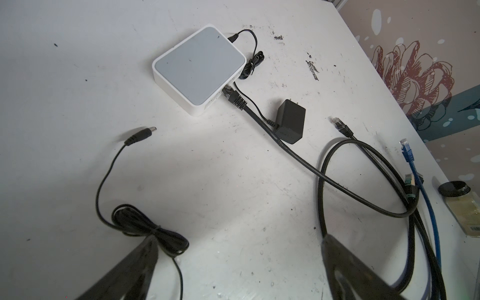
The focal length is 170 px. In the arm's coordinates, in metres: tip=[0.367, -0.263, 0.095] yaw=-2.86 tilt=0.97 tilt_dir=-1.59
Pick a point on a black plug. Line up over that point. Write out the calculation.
Black plug: pixel (232, 95)
Going straight down, the gripper lands at: (203, 238)
Error right in the image: about 0.020 m
Error up in the image: about 0.151 m
Image right, in the arm's axes = (cos(yaw), sin(yaw)) = (cos(-2.86), sin(-2.86)) = (-0.961, -0.278)
Image up, in the arm's axes = (-sin(yaw), cos(yaw)) = (0.278, -0.961)
Move = error right * image right + error up * image up = 0.020 * (-0.961, -0.278) + 0.151 * (0.278, -0.961) = (0.023, -0.151) m
Goal = tip + move = (0.367, -0.263) + (0.023, -0.151) = (0.390, -0.414) m
Distance to move = sqrt(0.023^2 + (-0.151)^2) = 0.153 m
Lined up already (within 0.02 m)? 0.153 >= 0.02, so no
